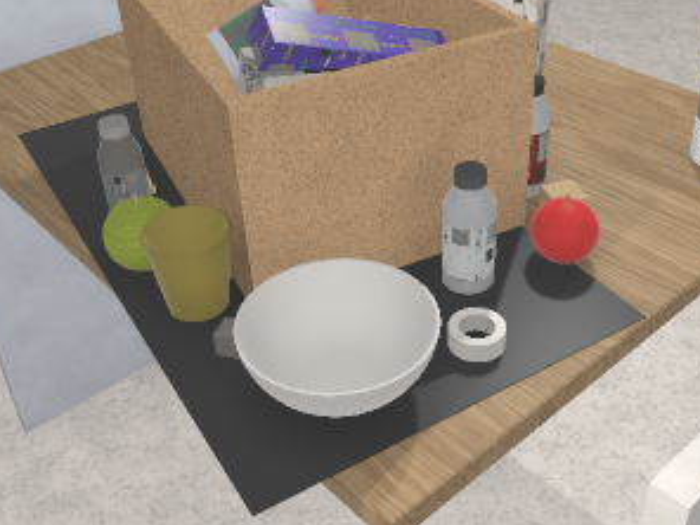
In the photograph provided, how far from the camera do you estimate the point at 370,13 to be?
3.626 feet

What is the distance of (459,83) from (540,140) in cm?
17.6

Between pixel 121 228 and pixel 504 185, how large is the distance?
0.38 m

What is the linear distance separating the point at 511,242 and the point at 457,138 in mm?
140

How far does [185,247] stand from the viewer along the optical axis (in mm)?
873

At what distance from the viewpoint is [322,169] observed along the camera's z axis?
0.80m

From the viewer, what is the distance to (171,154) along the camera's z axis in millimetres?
1012

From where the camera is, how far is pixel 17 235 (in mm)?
1474

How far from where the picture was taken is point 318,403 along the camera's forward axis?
27.09 inches

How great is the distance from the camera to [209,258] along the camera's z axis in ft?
2.64

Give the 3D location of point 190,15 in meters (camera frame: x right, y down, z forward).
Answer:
(-0.191, -0.296, 1.074)

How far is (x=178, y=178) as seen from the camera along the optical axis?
1015 mm

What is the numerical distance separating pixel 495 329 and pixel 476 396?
0.07 m

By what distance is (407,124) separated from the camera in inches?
31.94

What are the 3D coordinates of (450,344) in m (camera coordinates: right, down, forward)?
(0.088, 0.071, 0.800)

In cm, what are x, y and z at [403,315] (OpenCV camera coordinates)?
(4.6, 4.6, 79.7)
